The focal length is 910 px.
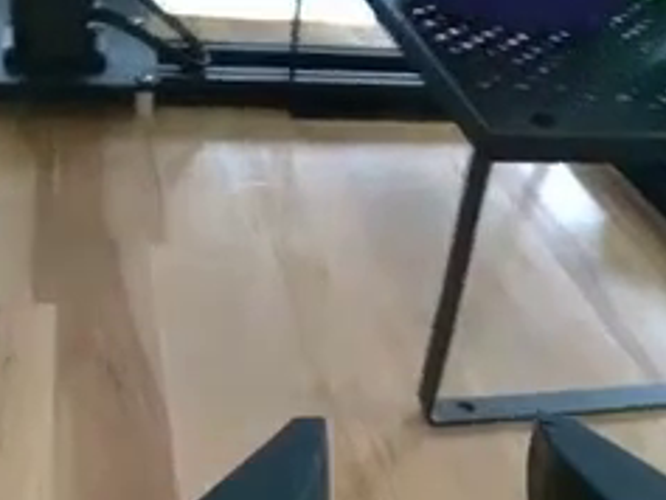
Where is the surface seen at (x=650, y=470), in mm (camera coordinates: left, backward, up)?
(-31, -88, -22)

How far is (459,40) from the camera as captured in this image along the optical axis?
378 mm

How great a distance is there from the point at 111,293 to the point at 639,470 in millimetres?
369

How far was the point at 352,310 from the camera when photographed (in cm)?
44.2

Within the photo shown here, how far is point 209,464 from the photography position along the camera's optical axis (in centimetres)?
34.5

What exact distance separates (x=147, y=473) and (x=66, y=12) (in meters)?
0.343

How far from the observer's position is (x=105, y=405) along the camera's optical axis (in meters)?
0.366

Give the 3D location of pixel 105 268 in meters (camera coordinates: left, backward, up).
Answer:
(0.110, -0.446, -0.009)

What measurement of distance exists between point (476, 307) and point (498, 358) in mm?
39

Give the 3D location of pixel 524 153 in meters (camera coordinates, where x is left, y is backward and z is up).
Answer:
(-0.065, -0.313, 0.033)

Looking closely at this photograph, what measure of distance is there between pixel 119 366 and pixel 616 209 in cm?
33.4

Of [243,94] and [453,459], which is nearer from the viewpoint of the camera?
[453,459]

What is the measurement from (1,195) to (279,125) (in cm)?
19.1

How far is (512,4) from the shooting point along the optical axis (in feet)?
1.282

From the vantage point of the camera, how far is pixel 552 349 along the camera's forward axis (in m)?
0.435

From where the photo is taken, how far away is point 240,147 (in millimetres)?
575

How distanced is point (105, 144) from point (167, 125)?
0.158 feet

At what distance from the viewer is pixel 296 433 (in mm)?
99

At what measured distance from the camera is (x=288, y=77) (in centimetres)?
63.4

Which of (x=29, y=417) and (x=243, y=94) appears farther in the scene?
(x=243, y=94)
